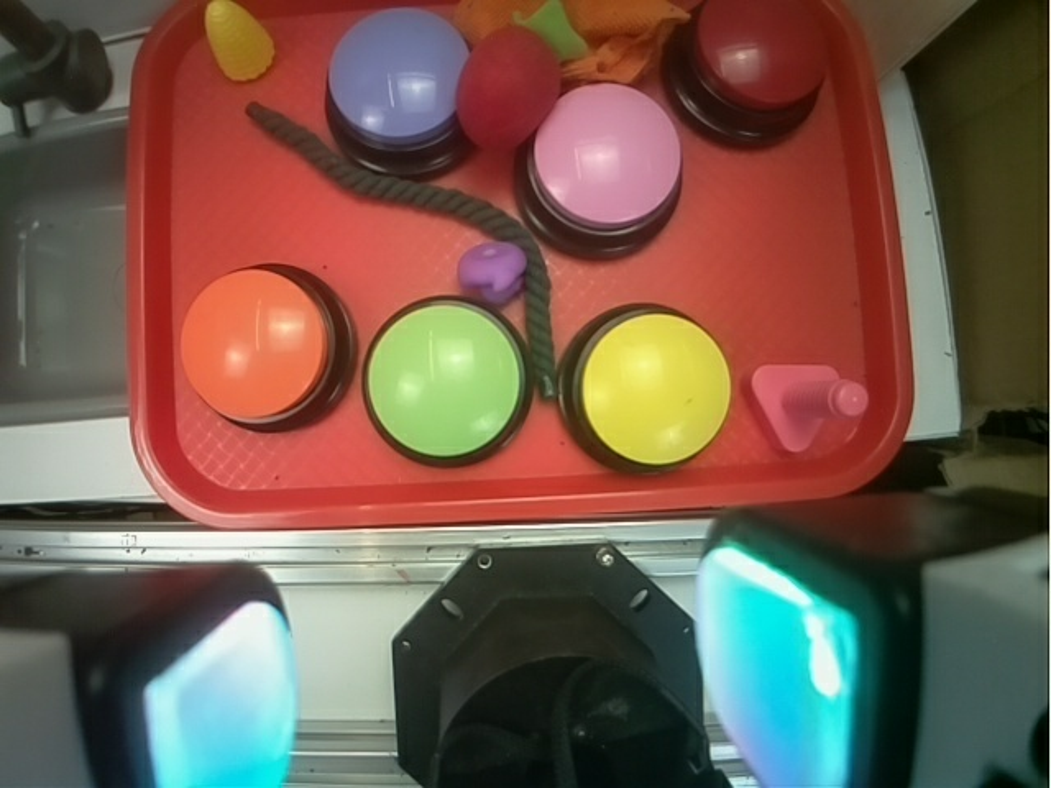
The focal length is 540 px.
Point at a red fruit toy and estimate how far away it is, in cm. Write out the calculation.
Location: (508, 86)
Edges: (478, 147), (535, 34)
Apparent size = sqrt((535 - 478)^2 + (147 - 34)^2) = 127 px
Physical size ≈ 5.4 cm
Depth = focal length * physical size / apparent size = 540 * 5.4 / 127 = 23.0 cm
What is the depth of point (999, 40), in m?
0.235
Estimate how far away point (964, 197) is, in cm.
28.0
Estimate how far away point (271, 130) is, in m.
0.284
